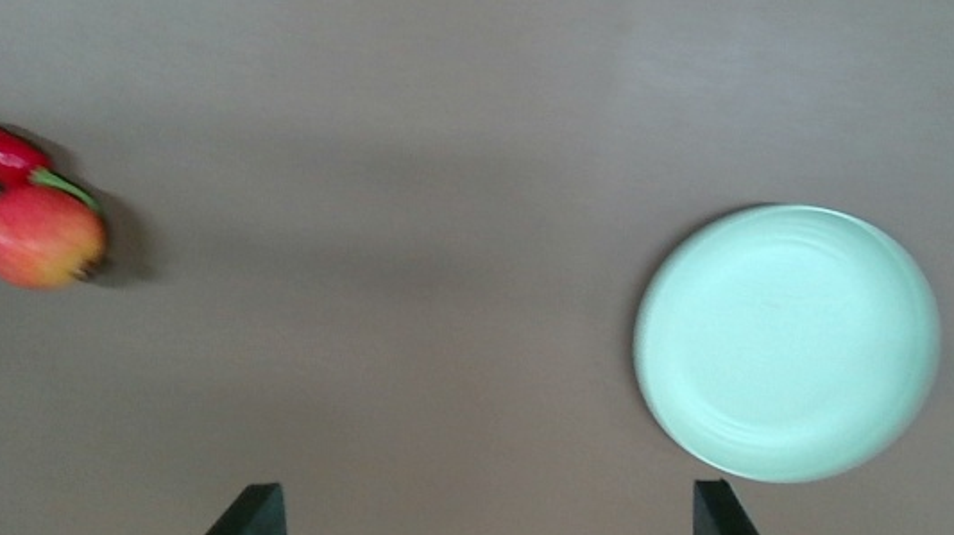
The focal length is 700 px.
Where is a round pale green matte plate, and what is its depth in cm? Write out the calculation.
Pixel: (788, 330)
Endpoints: (786, 206), (786, 480)
Apparent span = 480 - 206 = 274 px
Physical span ≈ 22.3 cm
Depth = focal length × physical span / apparent span = 700 × 22.3 / 274 = 57.0 cm
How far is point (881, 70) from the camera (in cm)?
51.4
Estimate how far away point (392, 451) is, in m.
0.59
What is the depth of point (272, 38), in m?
0.53
